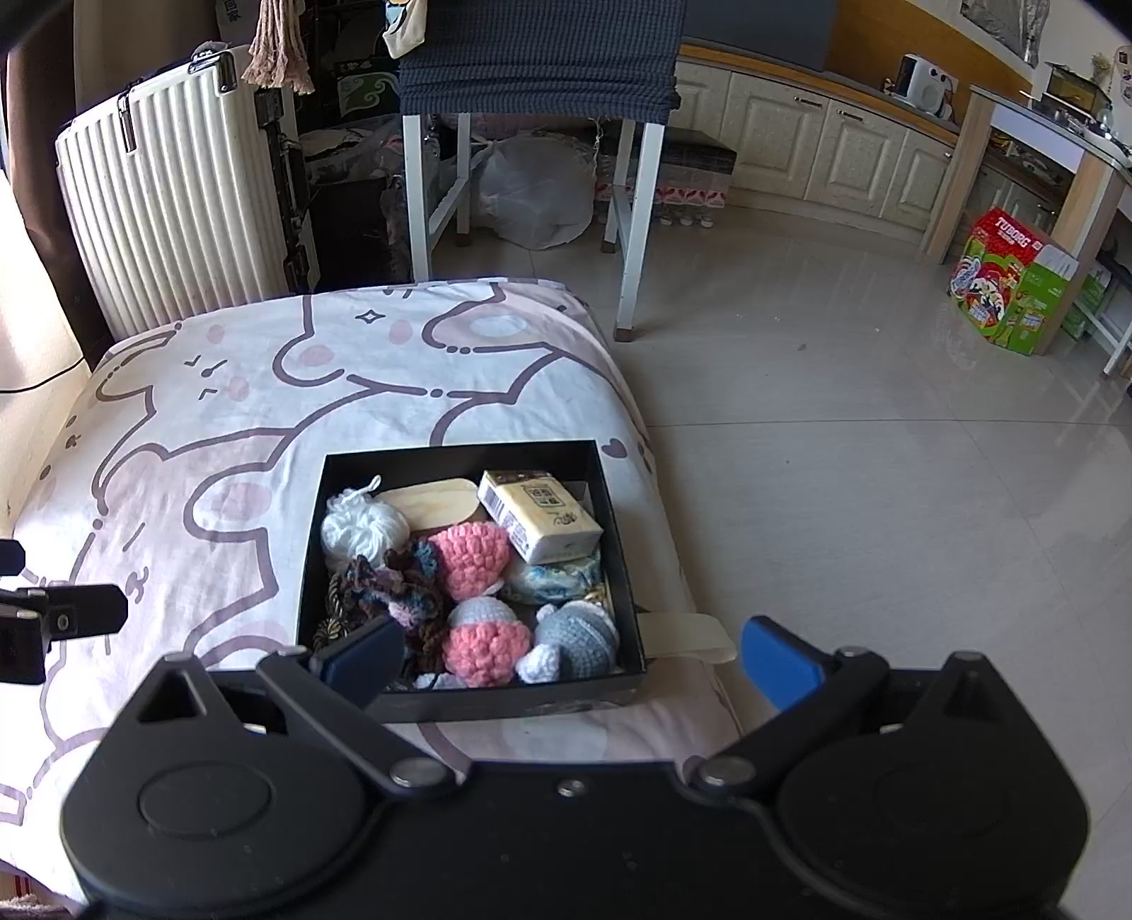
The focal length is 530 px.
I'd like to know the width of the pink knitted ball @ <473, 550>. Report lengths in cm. Approx. 4.7 cm
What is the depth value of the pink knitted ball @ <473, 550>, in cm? Approx. 32.3 cm
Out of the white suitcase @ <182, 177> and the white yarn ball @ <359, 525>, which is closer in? The white yarn ball
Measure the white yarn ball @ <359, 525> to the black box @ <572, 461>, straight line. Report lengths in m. Approx. 0.162 m
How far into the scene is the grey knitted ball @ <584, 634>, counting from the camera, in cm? Approx. 30.2 cm
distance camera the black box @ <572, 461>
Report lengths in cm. Approx. 39.6 cm
